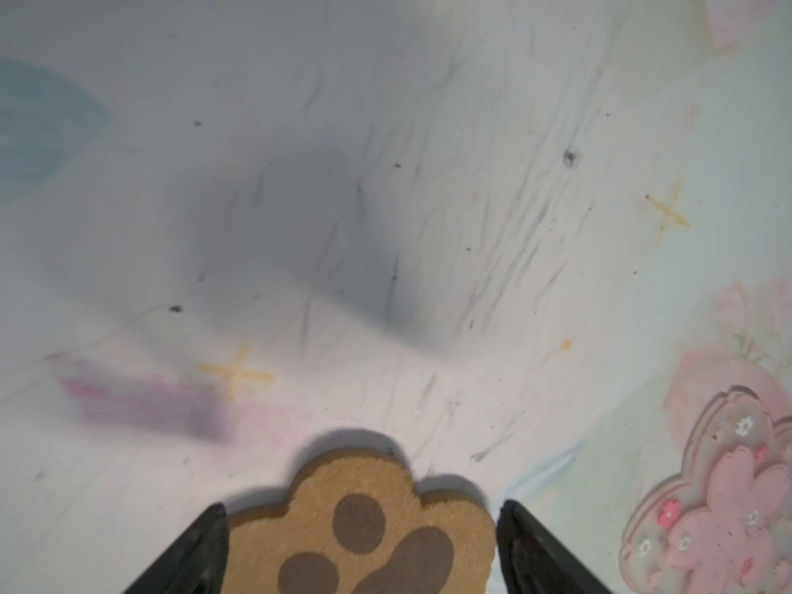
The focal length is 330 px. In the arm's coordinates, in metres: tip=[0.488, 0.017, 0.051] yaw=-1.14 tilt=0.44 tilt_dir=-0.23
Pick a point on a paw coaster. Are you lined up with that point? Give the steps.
Paw coaster: pixel (361, 518)
Spot straight below the gripper: (343, 451)
Error right in the image ≈ 0.007 m
Error up in the image ≈ -0.026 m
Image right, in the arm's axes = (cos(yaw), sin(yaw)) = (cos(-1.14), sin(-1.14)) = (0.418, -0.909)
Image up, in the arm's axes = (-sin(yaw), cos(yaw)) = (0.909, 0.418)
Move = error right × image right + error up × image up = 0.007 × (0.418, -0.909) + (-0.026) × (0.909, 0.418) = (-0.021, -0.017) m
Goal = tip + move = (0.488, 0.017) + (-0.021, -0.017) = (0.467, 0.000) m
Length of the move = √((-0.021)² + (-0.017)²) = 0.027 m
Lined up (within 0.02 m)? 0.027 ≥ 0.02, so no
